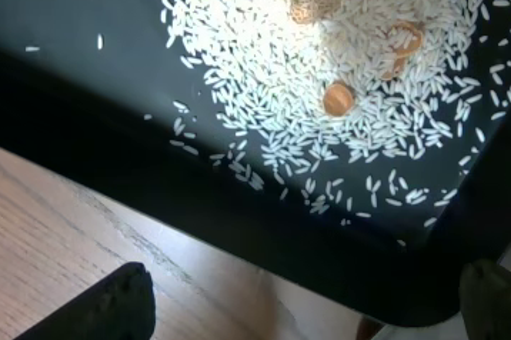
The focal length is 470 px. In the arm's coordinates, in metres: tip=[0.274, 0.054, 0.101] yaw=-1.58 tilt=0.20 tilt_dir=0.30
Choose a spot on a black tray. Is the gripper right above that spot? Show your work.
Black tray: at (89, 142)
Going straight down, the gripper lands at: (316, 134)
Gap right in the image ≈ -0.095 m
Gap up in the image ≈ -0.003 m
Image right, in the arm's axes = (cos(yaw), sin(yaw)) = (cos(-1.58), sin(-1.58)) = (-0.009, -1.000)
Image up, in the arm's axes = (-sin(yaw), cos(yaw)) = (1.000, -0.009)
Move = gap right × image right + gap up × image up = -0.095 × (-0.009, -1.000) + (-0.003) × (1.000, -0.009) = (-0.002, 0.095) m
New position = tip + move = (0.274, 0.054) + (-0.002, 0.095) = (0.272, 0.149) m
Length of the move = √((-0.002)² + 0.095²) = 0.095 m
Lined up (within 0.02 m)? 0.095 ≥ 0.02, so no
